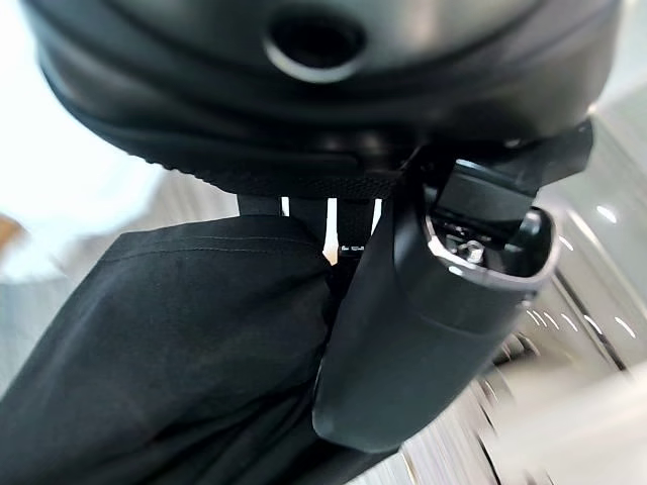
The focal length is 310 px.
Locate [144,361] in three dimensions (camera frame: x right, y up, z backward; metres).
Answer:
(-0.060, -0.033, -0.095)

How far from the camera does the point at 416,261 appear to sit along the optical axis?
0.061 meters

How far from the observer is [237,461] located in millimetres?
95

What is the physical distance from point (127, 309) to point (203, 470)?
0.056 m

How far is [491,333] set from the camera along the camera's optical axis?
2.61 inches

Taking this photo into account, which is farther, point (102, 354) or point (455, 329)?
point (102, 354)

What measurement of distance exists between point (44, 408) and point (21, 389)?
0.051ft

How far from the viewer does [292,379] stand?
0.097 m

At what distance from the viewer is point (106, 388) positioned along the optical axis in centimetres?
9.1

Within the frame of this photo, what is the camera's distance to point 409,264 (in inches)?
2.46

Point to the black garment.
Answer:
(172, 345)

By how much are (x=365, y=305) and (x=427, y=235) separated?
25mm

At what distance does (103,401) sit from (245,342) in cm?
4.4

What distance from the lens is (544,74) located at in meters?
0.046

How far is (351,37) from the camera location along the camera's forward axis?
42mm

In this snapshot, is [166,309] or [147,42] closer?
[147,42]

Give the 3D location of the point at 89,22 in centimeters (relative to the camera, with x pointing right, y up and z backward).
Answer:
(-3.5, 3.2, -4.2)
